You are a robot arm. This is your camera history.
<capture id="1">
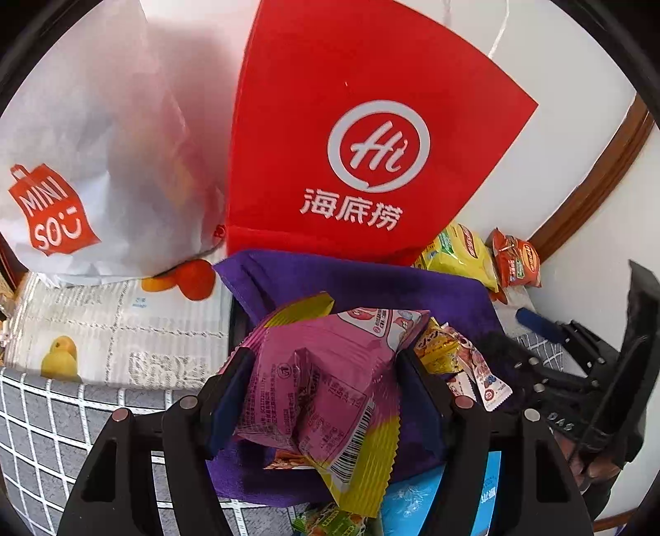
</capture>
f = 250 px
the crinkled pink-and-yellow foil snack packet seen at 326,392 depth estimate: 9.7cm
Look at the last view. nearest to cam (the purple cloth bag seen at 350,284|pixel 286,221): pixel 286,221
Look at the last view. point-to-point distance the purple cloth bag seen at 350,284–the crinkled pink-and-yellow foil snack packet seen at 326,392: 17.7cm
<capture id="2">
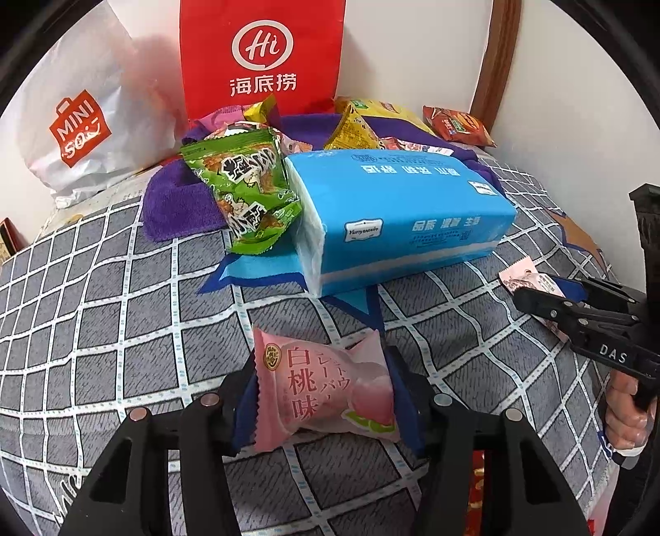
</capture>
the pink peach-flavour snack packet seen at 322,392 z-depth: 8.8cm
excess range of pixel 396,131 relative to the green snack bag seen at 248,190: 22.0cm
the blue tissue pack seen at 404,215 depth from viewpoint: 11.8cm
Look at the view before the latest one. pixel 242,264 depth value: 21.5cm
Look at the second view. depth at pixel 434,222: 12.6cm
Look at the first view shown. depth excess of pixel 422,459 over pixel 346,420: 7.0cm
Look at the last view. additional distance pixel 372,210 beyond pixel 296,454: 2.5cm
